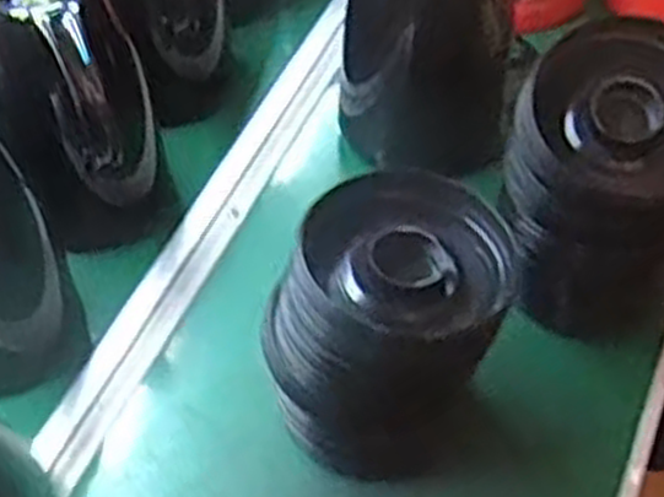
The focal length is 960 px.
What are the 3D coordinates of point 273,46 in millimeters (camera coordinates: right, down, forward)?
(-58, -191, 950)

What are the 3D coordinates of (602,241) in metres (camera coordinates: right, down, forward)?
(0.172, -0.003, 0.638)

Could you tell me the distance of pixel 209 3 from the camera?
0.820m

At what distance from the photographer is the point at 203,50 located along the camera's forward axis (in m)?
0.825

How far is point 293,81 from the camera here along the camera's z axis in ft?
2.791

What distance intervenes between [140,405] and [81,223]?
0.149 meters

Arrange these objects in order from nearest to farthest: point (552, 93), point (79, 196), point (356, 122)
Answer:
point (552, 93)
point (79, 196)
point (356, 122)

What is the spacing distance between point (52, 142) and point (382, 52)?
0.831 ft

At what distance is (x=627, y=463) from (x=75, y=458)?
0.363 metres

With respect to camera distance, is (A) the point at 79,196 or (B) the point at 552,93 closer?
(B) the point at 552,93

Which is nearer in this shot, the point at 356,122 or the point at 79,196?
the point at 79,196

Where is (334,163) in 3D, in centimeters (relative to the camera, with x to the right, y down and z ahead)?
(0.1, -6.9, 82.6)

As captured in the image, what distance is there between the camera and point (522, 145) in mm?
631

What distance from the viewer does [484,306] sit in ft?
1.823

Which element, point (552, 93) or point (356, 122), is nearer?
point (552, 93)

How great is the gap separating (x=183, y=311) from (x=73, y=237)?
0.320 feet

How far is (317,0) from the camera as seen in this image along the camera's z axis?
96.1cm

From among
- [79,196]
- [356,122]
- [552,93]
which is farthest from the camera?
[356,122]

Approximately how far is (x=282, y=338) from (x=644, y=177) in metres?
0.252

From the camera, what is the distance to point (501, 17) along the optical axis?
73.9 cm

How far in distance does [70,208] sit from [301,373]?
0.828 ft

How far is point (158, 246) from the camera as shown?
0.748m

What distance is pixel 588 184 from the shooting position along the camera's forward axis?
24.39 inches
